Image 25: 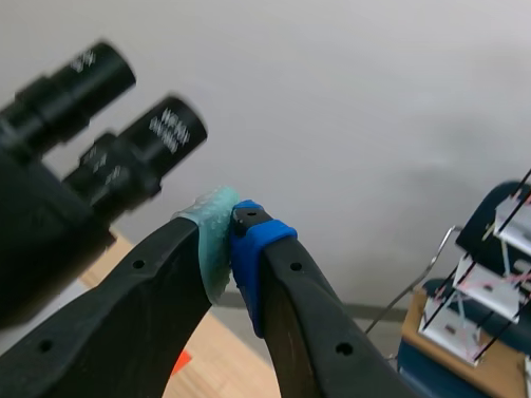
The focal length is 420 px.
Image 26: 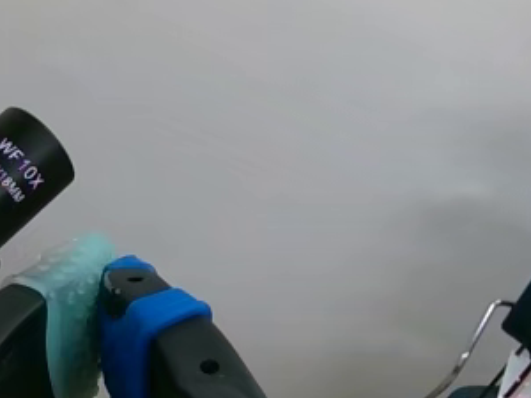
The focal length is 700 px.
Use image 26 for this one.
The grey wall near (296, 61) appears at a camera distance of 1.109 metres.
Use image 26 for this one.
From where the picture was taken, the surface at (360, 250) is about 1.326 metres away.
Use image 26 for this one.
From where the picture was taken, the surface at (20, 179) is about 0.194 metres away.
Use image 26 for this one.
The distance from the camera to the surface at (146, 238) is 1.258 metres.
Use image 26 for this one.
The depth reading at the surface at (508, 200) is 1.285 metres.
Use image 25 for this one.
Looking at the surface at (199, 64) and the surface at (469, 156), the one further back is the surface at (469, 156).
